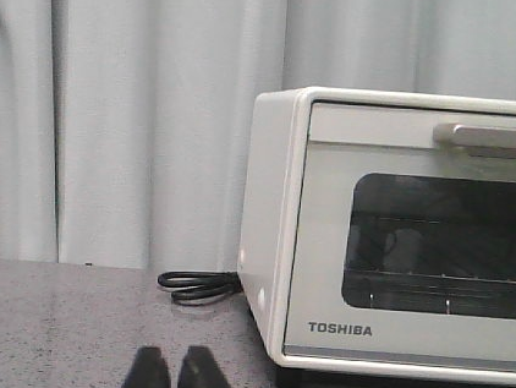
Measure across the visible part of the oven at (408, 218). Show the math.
Actual size ~ 17.2 cm
Opposite edges: (398, 376), (417, 95)
Size in pixels = sqrt((417 - 398)**2 + (376 - 95)**2) = 282 px
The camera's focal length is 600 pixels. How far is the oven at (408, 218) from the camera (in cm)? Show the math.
Depth = focal length * actual size / size in pixels = 600 * 17.2 / 282 = 36.6 cm
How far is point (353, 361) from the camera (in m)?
0.382
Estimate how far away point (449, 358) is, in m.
0.390
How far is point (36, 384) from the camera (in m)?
0.405
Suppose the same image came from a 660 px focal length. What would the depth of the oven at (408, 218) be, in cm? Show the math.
Depth = focal length * actual size / size in pixels = 660 * 17.2 / 282 = 40.3 cm
